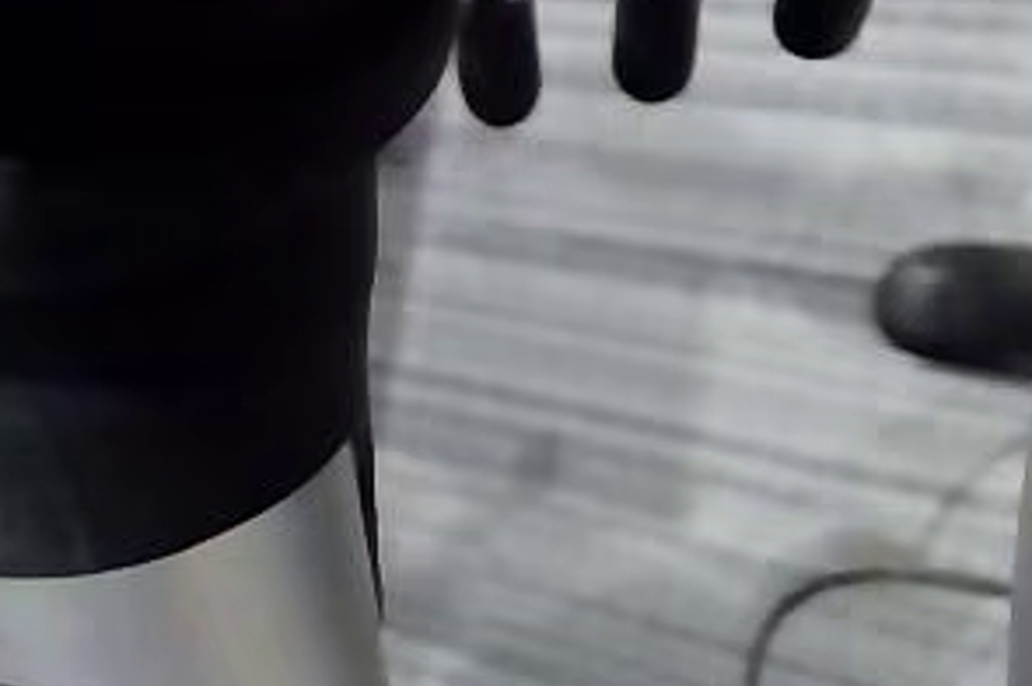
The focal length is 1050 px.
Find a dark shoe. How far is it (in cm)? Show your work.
Position in the image: (960, 302)
Edges: (959, 364), (980, 247)
Span in the image = √((980 − 959)² + (364 − 247)²) = 119 px
Physical span ≈ 6.2 cm
Distance = focal length × physical span ÷ span in the image = 1050 × 6.2 ÷ 119 = 54.7 cm
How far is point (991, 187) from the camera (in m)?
0.550
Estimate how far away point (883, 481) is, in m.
0.561
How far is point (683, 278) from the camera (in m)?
0.605
